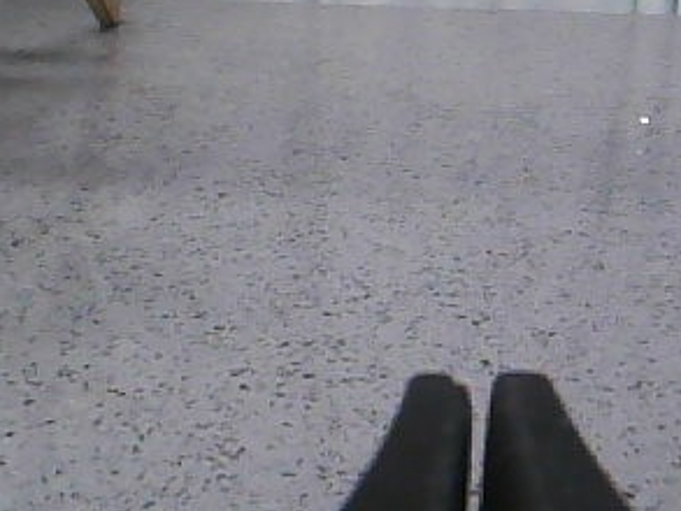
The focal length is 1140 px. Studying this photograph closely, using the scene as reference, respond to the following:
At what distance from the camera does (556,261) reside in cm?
37.7

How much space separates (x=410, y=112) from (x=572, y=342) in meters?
0.208

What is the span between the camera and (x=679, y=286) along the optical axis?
359mm

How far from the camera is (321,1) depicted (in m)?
0.708

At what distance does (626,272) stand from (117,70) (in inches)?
12.07

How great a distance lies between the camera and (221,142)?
48.5 centimetres

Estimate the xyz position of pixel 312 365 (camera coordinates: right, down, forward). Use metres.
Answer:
(-0.007, 0.030, 0.325)

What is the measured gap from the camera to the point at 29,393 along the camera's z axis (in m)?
0.318

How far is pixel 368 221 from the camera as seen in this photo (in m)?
0.410

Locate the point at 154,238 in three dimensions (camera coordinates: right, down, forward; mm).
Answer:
(-63, -7, 403)

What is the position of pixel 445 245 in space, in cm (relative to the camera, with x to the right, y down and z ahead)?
(3.6, -0.3, 39.1)

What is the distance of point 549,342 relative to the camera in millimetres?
332

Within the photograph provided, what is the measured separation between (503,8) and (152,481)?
1.578 ft

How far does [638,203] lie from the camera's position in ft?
1.378

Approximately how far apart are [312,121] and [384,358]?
20.3 cm

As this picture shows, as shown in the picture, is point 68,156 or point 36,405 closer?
point 36,405

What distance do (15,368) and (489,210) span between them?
0.562ft

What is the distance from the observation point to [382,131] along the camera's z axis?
0.494 metres

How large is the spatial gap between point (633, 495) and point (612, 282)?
107mm
